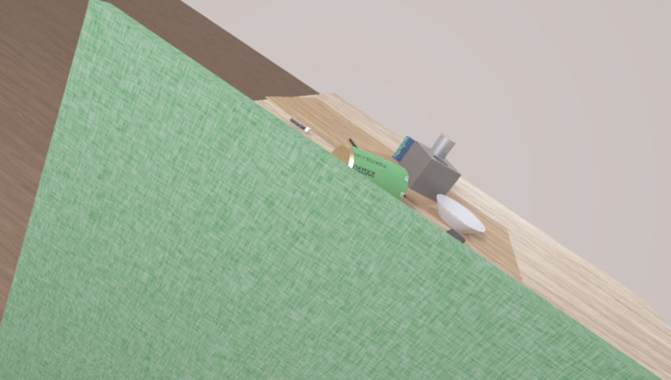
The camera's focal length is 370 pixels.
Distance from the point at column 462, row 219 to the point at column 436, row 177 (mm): 101 mm
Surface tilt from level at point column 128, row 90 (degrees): 90 deg
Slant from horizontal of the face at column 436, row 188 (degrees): 90 deg
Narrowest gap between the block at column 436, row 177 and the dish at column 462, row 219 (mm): 13 mm
